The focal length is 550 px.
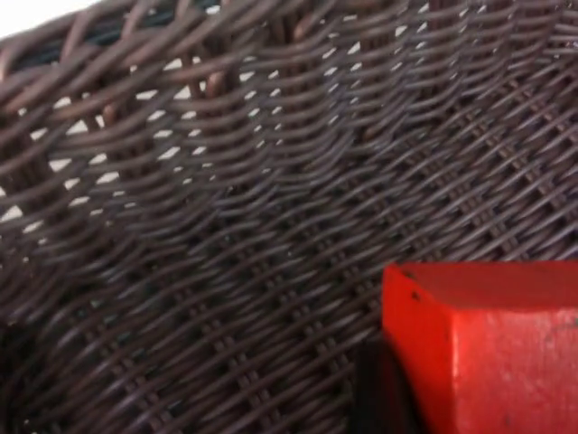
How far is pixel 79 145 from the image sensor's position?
0.116m

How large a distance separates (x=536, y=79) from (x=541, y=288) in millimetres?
124

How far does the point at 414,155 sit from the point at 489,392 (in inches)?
4.18

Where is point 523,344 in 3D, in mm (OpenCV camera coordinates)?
(33, 17, 81)

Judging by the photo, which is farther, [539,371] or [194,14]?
[194,14]

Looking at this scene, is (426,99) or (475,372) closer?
(475,372)

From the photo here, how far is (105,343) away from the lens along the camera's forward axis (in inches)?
5.46

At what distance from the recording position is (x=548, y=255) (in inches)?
6.65

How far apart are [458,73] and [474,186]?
3.6 centimetres

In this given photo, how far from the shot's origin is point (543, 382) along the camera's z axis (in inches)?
3.21

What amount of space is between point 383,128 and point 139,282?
8.5 cm

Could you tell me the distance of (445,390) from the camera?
83mm

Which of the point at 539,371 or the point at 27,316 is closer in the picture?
the point at 539,371

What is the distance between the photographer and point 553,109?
188mm

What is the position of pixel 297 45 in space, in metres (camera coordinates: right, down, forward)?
(0.001, -0.042, 0.128)

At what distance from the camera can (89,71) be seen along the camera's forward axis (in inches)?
4.17

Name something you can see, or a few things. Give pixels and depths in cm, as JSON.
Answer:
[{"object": "red cube", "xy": [483, 347], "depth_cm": 8.1}]

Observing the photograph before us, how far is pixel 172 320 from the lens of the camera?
0.144 m
